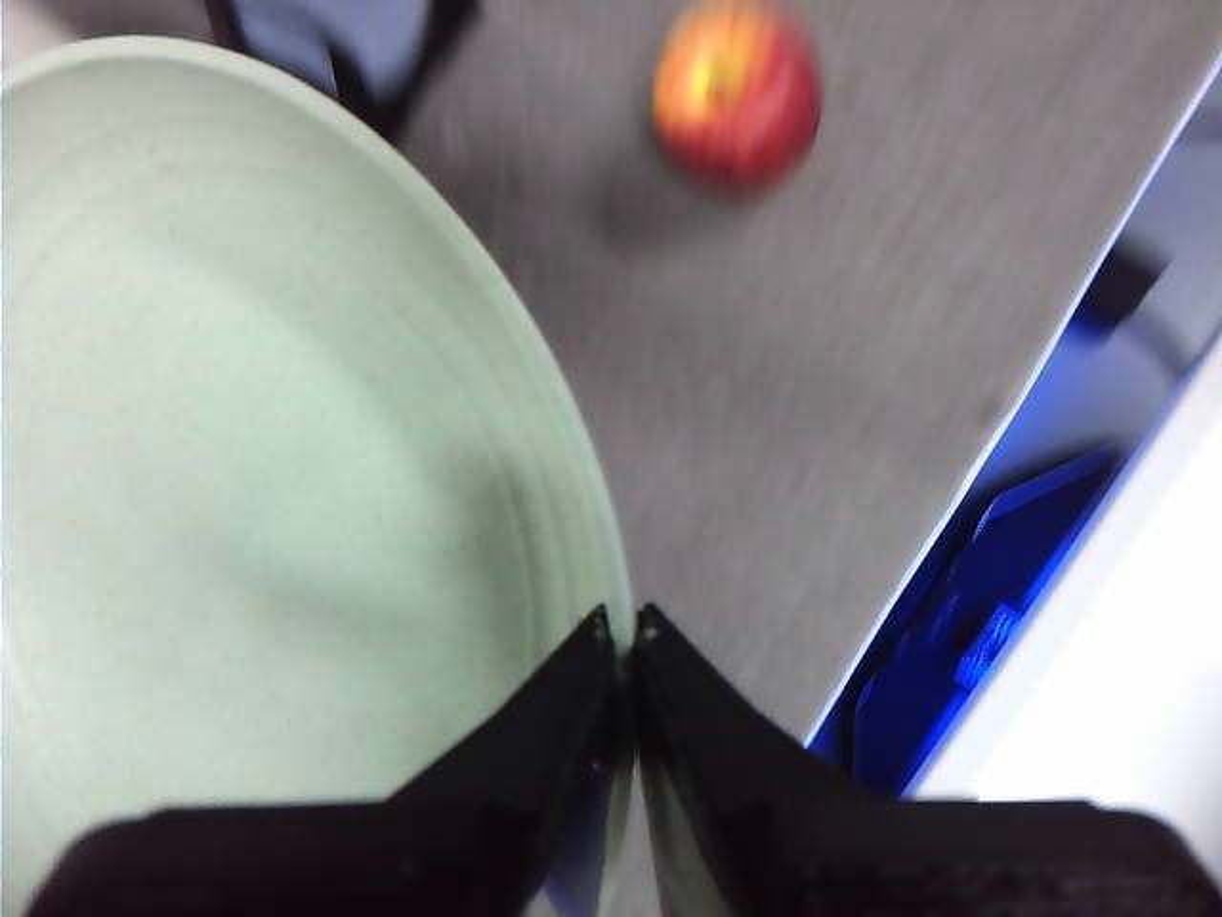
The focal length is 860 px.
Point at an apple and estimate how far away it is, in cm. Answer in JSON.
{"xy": [736, 81], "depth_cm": 35.8}
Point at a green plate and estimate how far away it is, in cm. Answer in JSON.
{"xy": [308, 507], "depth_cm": 16.7}
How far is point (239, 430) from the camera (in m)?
0.166
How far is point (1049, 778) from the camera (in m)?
0.349
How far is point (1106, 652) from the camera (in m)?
0.350
